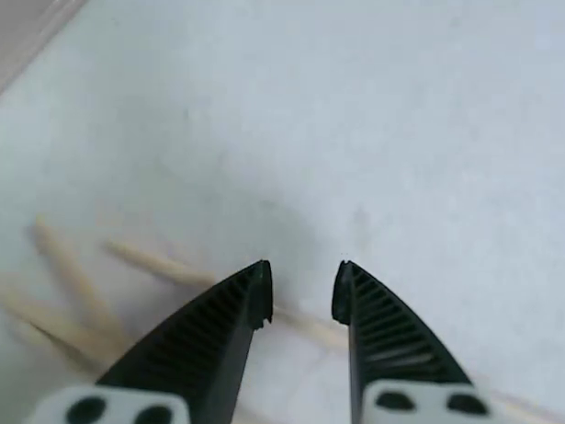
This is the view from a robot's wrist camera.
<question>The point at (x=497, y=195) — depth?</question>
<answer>About 166 millimetres.</answer>
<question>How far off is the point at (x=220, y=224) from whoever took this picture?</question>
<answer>About 158 millimetres.</answer>
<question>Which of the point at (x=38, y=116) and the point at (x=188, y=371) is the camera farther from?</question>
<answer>The point at (x=38, y=116).</answer>
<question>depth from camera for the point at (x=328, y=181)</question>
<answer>About 164 millimetres.</answer>
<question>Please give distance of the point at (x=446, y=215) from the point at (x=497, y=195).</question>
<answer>About 23 millimetres.</answer>
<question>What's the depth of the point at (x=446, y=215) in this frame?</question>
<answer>About 163 millimetres.</answer>
